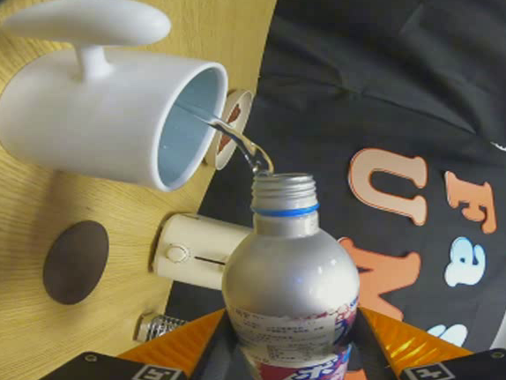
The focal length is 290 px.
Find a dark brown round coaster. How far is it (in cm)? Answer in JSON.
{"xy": [80, 249], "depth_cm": 19.5}
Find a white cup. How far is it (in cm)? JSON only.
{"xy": [92, 118], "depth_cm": 7.9}
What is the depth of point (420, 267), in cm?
66.9
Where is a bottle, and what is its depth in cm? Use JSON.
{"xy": [292, 281], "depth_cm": 10.6}
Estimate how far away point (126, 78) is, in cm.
7.8
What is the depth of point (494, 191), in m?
0.75
